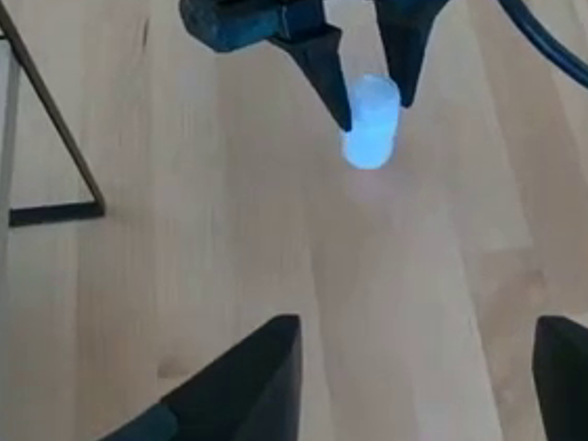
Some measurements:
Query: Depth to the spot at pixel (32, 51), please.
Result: 0.493 meters
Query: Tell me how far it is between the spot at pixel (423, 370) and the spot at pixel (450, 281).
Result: 0.060 meters
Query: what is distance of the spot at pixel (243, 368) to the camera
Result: 0.087 meters
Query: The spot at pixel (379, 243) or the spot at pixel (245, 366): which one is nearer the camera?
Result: The spot at pixel (245, 366)
